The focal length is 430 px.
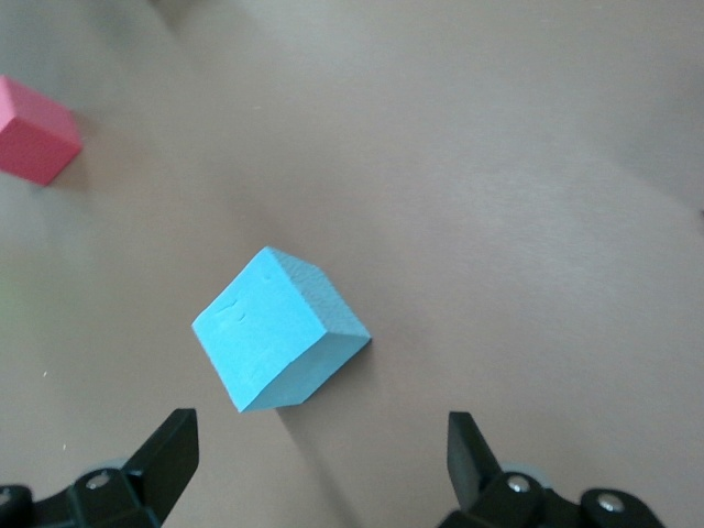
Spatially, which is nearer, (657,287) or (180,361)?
(657,287)

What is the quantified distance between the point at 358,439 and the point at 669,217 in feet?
0.665

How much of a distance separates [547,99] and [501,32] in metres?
0.058

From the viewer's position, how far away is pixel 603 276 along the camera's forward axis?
216 millimetres

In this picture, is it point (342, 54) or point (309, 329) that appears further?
point (342, 54)

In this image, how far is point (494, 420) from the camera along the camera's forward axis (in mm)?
221

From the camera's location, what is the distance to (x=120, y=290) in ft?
1.143

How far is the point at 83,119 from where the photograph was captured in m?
0.420

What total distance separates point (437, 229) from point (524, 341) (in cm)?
8.0

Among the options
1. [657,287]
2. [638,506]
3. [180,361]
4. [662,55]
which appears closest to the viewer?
[638,506]

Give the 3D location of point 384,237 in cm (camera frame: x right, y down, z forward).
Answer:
(1.9, -1.8, 26.8)

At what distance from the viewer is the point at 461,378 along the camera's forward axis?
0.232 metres

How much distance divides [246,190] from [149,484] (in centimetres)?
23.6

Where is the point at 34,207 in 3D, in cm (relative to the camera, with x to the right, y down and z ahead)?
(-31.9, -5.8, 42.0)

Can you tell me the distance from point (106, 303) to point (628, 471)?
37.4cm

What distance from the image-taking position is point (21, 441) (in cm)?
35.6

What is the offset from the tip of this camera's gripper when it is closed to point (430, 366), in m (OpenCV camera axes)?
(0.054, -0.003, 0.076)

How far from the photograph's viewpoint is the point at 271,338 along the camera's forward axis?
0.215 m

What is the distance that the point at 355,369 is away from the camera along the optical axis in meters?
0.257

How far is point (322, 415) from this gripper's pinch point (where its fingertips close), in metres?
0.100

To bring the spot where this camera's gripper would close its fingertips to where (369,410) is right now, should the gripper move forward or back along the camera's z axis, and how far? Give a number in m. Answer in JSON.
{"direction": "forward", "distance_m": 0.084}

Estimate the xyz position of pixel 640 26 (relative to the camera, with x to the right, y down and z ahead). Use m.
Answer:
(0.159, -0.133, 0.234)

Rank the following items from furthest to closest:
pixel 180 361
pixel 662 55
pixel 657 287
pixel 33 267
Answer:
pixel 33 267
pixel 180 361
pixel 662 55
pixel 657 287

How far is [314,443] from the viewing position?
25.7 cm

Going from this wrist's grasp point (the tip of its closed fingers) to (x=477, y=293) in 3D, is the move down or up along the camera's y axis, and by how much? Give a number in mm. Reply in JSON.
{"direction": "up", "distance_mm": 44}

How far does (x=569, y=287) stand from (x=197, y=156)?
289 mm
